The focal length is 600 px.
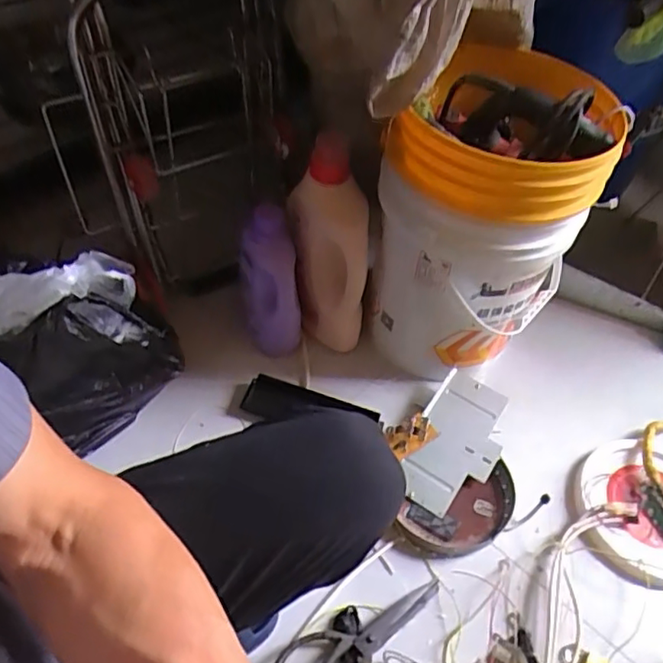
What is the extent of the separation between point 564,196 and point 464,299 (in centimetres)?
21.3

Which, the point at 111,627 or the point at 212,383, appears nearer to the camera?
the point at 111,627

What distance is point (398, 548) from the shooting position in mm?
856

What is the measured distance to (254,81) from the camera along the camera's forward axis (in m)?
0.96

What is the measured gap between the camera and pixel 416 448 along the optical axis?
92.3 cm

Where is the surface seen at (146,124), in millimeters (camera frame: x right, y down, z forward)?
(-266, -298, 863)

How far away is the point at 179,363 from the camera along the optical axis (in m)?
0.94

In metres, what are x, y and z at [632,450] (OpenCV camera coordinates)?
(0.497, 0.196, 0.991)

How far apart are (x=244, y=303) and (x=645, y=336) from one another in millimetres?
774

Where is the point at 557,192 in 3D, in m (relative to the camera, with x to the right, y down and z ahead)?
(0.268, -0.166, 0.714)

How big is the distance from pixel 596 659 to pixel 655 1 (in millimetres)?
903

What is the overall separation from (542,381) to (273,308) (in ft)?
1.72

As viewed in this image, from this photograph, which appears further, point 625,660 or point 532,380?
point 532,380

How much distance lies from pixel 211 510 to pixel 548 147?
2.108 feet

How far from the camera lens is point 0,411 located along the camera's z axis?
0.950 feet

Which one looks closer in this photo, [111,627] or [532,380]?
[111,627]

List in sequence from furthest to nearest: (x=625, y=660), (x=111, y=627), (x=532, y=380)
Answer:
(x=532, y=380) > (x=625, y=660) > (x=111, y=627)

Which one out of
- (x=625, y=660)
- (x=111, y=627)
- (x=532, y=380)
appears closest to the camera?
(x=111, y=627)

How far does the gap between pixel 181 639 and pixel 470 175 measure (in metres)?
0.58

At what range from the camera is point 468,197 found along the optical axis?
0.74 metres

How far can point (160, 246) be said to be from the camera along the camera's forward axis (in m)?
1.02

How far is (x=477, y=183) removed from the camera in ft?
2.34

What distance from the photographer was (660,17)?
2.799 ft
